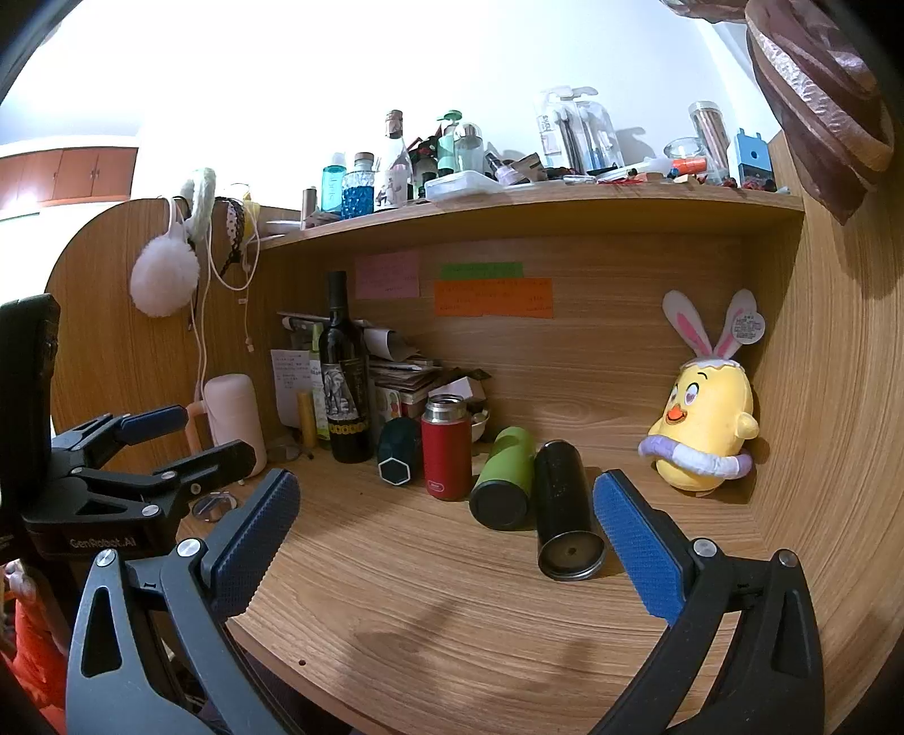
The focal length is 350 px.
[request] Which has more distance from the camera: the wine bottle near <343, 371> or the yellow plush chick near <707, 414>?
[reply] wine bottle
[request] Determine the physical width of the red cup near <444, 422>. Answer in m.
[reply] 0.058
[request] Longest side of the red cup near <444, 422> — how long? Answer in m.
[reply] 0.132
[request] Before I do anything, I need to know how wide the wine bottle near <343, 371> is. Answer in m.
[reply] 0.066
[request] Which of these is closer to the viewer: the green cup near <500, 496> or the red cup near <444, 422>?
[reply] green cup
